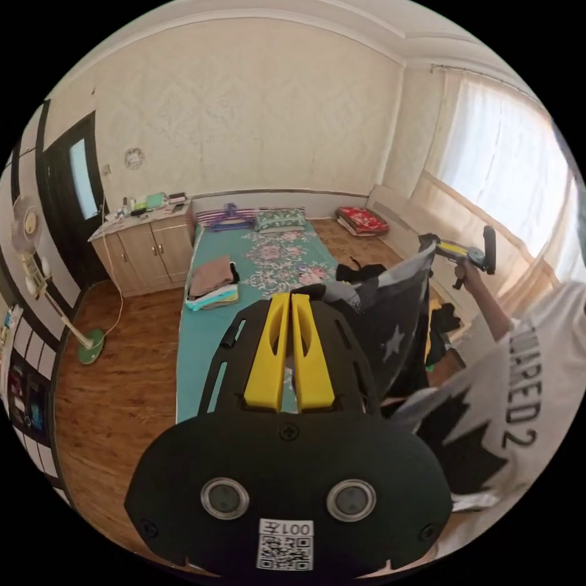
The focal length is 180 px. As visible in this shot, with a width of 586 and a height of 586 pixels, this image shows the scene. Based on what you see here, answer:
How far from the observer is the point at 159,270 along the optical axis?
1.595 meters

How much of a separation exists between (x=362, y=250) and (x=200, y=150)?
191.4 centimetres

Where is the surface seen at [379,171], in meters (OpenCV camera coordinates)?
(1.174, -1.653, 1.923)

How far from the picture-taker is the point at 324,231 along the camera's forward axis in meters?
1.950

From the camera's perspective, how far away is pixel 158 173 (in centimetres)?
121.3

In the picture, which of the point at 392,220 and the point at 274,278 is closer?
the point at 274,278

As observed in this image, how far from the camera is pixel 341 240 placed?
1826 millimetres

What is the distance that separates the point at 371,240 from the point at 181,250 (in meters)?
2.091

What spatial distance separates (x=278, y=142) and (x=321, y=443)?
6.787ft

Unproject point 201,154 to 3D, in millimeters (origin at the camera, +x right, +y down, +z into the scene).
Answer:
(-873, -1331, 1262)

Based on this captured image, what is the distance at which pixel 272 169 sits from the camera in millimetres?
1616

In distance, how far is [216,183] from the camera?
5.032 ft

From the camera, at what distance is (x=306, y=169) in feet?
5.634

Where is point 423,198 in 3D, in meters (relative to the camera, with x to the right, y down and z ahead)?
(1.412, -1.025, 1.458)

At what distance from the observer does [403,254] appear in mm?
1799

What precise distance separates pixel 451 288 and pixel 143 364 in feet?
9.665

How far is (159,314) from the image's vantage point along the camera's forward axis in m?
1.552

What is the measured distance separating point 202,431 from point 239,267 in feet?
4.392

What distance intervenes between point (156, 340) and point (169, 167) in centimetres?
168.9

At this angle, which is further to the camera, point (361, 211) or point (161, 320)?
point (361, 211)

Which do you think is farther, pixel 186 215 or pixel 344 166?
pixel 344 166
